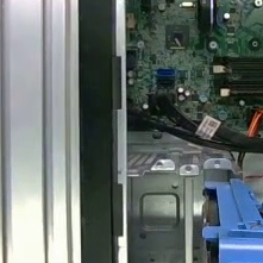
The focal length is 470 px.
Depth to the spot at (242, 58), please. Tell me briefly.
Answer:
Approximately 42.3 cm.
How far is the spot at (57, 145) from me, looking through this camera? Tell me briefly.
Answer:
It's roughly 47.0 cm from the lens.
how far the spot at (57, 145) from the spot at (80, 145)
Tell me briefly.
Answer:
It comes to 18.6 cm.
